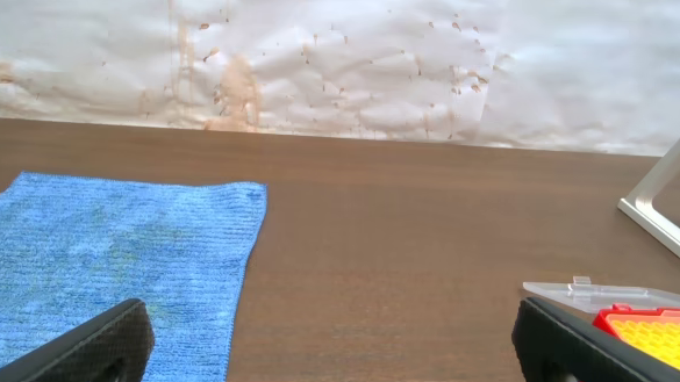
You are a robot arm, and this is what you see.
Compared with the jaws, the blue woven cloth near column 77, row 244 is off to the left.
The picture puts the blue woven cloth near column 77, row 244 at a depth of 13.9 inches.
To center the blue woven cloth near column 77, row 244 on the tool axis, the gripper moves 9.7 inches to the left and 5.3 inches down.
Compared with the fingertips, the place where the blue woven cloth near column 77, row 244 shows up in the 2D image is higher.
